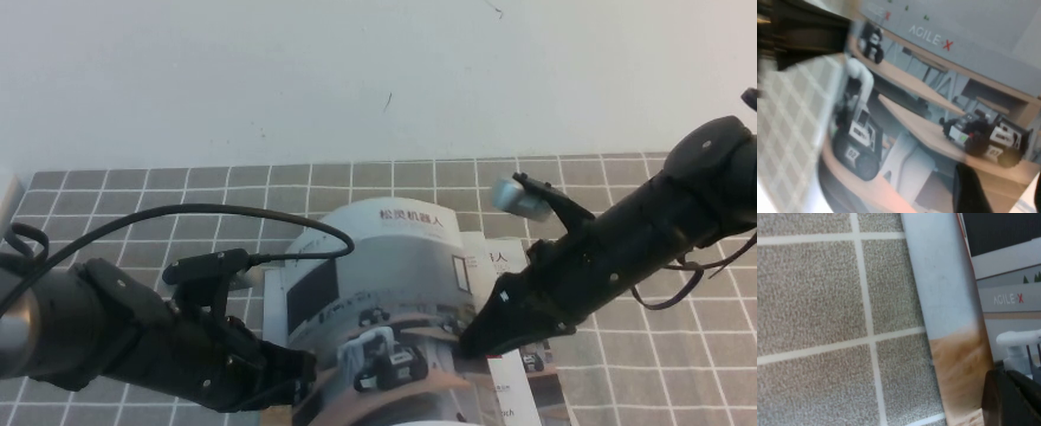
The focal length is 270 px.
[INFO] camera depth of pixel 800,44 (cm): 20.7
[INFO] camera depth of pixel 795,154 (cm): 34.8
[INFO] camera depth of pixel 803,40 (cm): 20.7
[INFO] camera depth of pixel 802,49 (cm): 20.9
